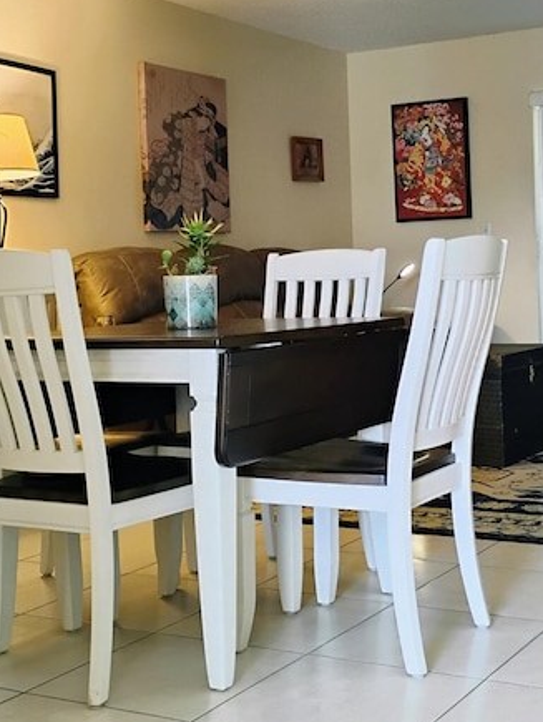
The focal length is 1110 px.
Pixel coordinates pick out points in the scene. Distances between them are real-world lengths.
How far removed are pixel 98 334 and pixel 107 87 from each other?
125 inches

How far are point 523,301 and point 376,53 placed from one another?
202 centimetres

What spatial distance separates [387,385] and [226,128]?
12.3 feet

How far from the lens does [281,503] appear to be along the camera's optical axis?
2.61m

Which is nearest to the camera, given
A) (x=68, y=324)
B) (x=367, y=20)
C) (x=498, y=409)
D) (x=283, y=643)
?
(x=68, y=324)

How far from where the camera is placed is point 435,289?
2289 millimetres

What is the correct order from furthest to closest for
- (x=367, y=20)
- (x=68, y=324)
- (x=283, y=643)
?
(x=367, y=20) > (x=283, y=643) > (x=68, y=324)

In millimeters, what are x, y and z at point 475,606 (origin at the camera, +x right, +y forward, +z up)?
(494, 2686, -592)

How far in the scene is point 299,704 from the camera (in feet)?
7.48

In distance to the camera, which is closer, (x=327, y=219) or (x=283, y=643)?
(x=283, y=643)

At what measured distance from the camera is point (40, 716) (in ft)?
7.58

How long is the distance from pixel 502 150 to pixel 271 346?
5112 mm

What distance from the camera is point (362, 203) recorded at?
7.77 metres

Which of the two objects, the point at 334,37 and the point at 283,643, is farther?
the point at 334,37

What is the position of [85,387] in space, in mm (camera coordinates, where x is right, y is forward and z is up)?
(-379, 2318, -52)

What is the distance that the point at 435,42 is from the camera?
731 cm

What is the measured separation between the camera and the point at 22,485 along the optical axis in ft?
8.41

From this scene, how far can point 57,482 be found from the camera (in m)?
2.56

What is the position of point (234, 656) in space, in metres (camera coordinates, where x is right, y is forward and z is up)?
(-0.08, 2.45, -0.63)

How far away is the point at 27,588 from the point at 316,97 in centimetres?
478

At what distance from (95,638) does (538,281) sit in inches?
211

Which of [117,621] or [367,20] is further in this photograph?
[367,20]

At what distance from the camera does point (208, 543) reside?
2401mm
